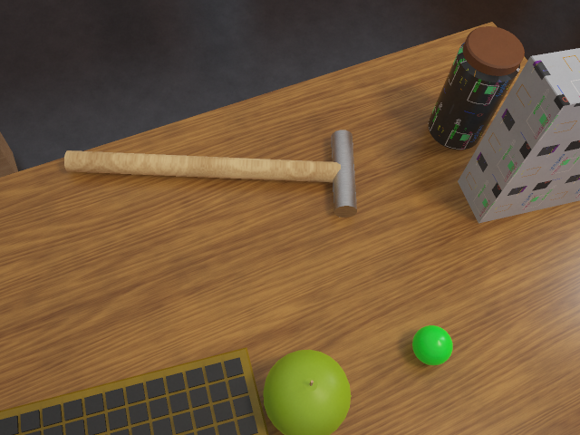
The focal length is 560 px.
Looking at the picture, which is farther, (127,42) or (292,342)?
(127,42)

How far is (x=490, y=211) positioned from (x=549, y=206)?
9.2 cm

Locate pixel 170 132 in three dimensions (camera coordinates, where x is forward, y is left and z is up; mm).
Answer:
(711, 150, 107)

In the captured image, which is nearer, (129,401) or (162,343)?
(129,401)

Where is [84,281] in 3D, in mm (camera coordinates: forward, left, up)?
(603, 220, -68)

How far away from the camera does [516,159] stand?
575 mm

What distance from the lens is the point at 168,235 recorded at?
0.638 meters

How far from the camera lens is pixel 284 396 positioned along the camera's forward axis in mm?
490

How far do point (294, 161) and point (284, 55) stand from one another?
1.304m

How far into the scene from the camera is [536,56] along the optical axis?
520mm

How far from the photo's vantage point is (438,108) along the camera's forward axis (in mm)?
698

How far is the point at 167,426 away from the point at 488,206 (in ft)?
1.366

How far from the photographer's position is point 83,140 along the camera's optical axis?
165.5 centimetres

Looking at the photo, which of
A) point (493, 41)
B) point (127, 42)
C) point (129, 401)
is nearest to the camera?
point (129, 401)

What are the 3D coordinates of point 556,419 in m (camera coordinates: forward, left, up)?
(0.564, -0.267, -0.202)

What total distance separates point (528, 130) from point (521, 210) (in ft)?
0.515

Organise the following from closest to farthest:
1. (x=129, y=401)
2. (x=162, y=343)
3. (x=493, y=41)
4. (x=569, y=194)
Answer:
(x=129, y=401) → (x=162, y=343) → (x=493, y=41) → (x=569, y=194)

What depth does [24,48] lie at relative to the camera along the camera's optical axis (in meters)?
1.823

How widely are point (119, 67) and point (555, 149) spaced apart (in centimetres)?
154.6

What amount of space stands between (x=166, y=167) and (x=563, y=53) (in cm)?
43.1

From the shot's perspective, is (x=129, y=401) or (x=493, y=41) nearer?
(x=129, y=401)

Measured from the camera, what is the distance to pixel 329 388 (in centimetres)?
49.2

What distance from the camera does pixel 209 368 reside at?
1.801 feet
